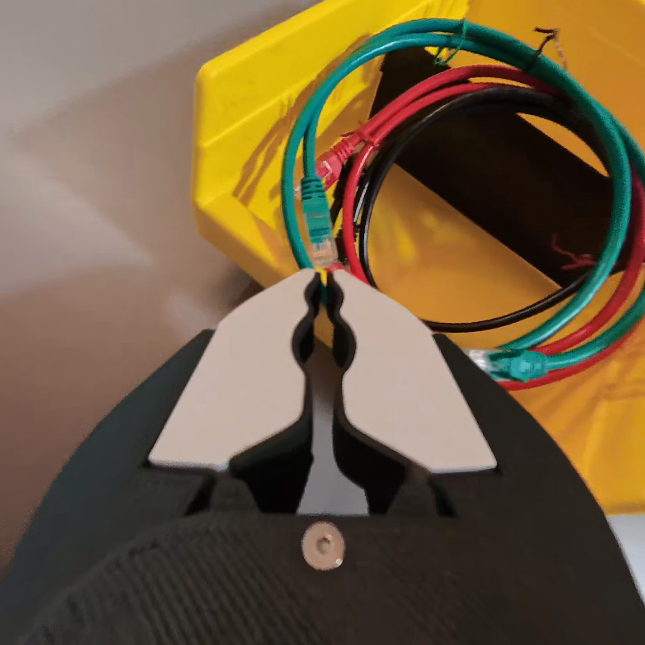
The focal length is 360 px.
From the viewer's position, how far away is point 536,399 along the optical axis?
7.69 inches

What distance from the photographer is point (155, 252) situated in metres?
0.197

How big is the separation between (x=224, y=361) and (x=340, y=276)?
0.051 m

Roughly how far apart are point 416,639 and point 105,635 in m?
0.036

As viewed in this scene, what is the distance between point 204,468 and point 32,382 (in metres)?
0.146

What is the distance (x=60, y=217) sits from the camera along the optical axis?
191mm

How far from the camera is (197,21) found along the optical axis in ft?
0.865

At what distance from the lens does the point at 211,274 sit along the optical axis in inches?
7.88

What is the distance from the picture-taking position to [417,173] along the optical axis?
0.251 m

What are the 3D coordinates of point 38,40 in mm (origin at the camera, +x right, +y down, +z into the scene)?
(-187, -187, 224)

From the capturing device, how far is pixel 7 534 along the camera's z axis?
14.8cm

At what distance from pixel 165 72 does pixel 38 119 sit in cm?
8.6

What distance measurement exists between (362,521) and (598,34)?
1.143 feet

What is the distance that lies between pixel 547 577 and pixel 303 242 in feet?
0.394

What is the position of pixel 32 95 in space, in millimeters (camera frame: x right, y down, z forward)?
(-176, -139, 210)

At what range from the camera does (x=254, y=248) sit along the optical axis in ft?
0.501

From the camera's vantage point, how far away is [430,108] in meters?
0.185

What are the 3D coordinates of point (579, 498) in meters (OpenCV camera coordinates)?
(0.043, 0.029, 0.063)
